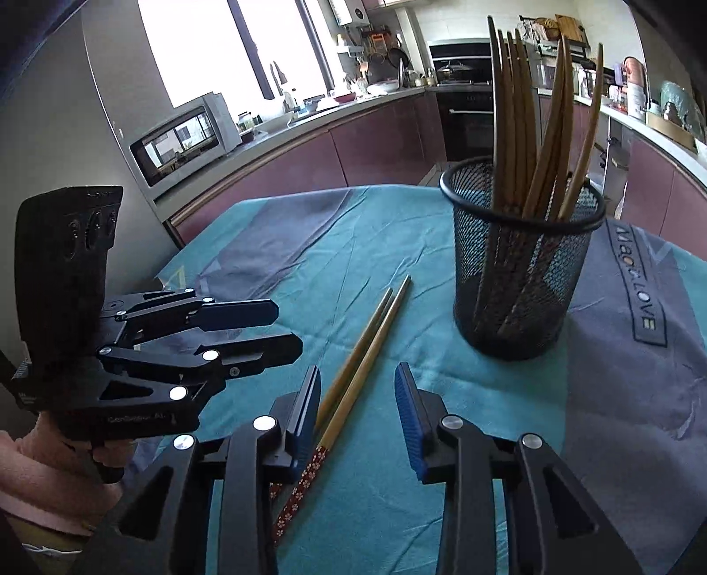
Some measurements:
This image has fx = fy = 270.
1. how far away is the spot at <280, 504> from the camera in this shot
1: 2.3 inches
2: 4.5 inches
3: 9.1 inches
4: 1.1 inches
2: 4.5 inches
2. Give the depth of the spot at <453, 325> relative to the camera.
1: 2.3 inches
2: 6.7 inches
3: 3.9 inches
2: 6.7 inches
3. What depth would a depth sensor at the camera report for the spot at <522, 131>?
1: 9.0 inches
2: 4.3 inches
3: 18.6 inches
2: 4.3 inches
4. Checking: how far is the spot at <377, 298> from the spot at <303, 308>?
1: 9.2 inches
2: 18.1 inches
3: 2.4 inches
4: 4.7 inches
3: 2.4 inches
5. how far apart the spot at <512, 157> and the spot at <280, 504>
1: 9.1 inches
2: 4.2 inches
1: 9.1 inches
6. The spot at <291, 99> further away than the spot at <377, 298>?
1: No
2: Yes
2: Yes
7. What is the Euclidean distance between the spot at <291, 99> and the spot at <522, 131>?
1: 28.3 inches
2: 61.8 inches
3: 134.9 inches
2: 61.8 inches
